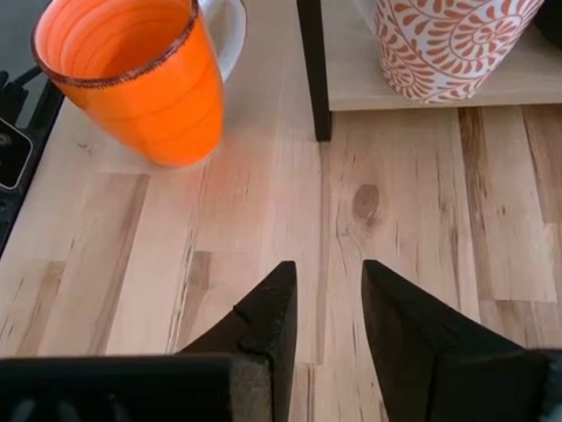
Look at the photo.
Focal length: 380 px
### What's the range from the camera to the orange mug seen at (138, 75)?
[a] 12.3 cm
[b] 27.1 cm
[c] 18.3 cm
[c] 18.3 cm

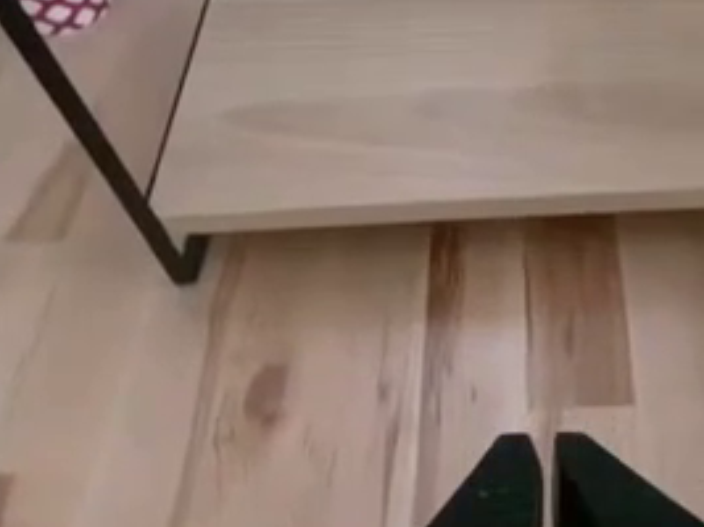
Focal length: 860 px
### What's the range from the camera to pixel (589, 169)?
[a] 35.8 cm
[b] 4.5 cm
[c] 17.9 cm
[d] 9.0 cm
[a] 35.8 cm

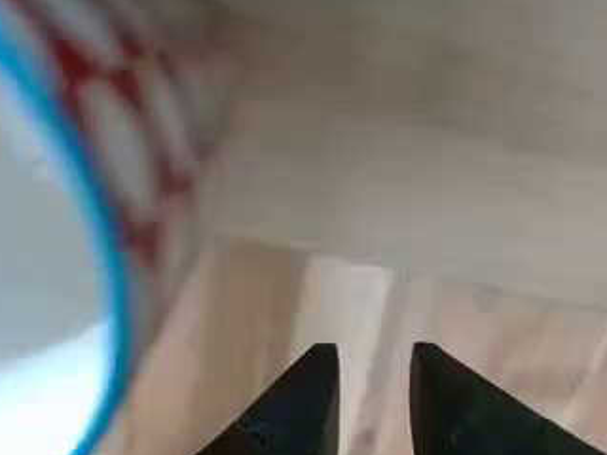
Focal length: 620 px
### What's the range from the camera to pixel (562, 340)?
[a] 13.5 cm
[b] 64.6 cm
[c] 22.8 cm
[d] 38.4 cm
[c] 22.8 cm

